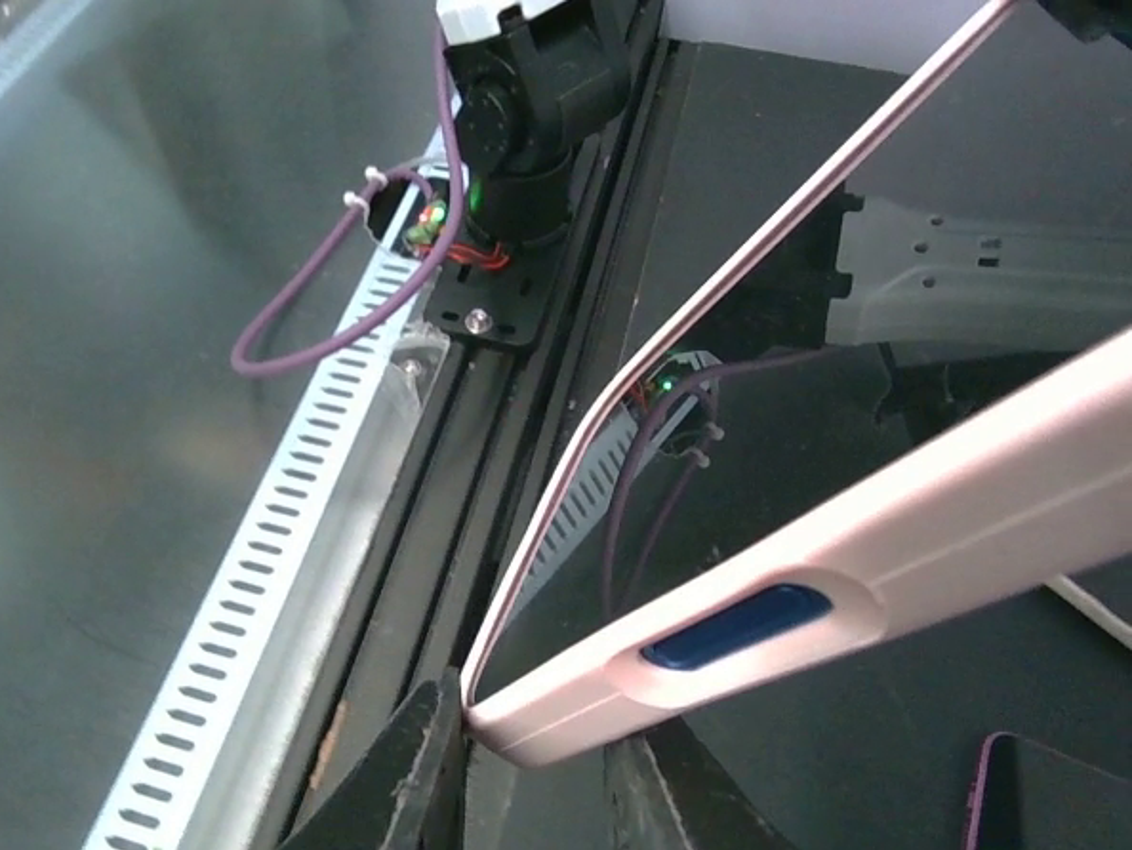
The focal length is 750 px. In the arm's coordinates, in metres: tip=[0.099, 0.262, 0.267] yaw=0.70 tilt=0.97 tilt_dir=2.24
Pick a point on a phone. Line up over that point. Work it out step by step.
Phone: at (1049, 824)
Going straight down, the gripper lands at: (536, 719)
Offset right in the image ~ 0.232 m
Offset up in the image ~ 0.005 m (as if seen from straight overhead; perspective puts the point's pixel below the landing spot)
Image right, in the arm's axes = (cos(yaw), sin(yaw)) = (cos(0.70), sin(0.70)) = (0.765, 0.644)
Image up, in the arm's axes = (-sin(yaw), cos(yaw)) = (-0.644, 0.765)
Move = offset right * image right + offset up * image up = 0.232 * (0.765, 0.644) + 0.005 * (-0.644, 0.765) = (0.174, 0.153) m
New position = tip + move = (0.099, 0.262) + (0.174, 0.153) = (0.273, 0.415) m
Distance to move = sqrt(0.174**2 + 0.153**2) = 0.232 m
Lined up before moving (within 0.02 m)? 0.232 >= 0.02, so no
